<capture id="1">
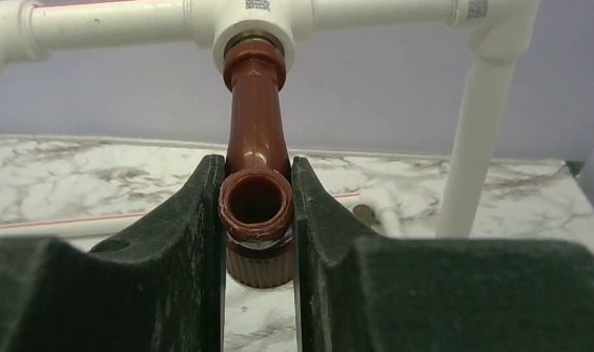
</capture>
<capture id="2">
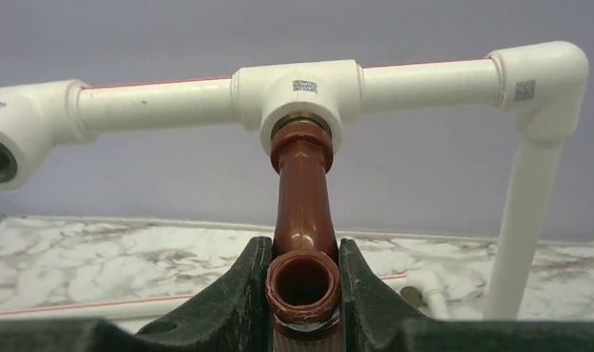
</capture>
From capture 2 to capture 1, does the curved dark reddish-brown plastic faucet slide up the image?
yes
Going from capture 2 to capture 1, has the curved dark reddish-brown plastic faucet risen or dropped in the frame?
risen
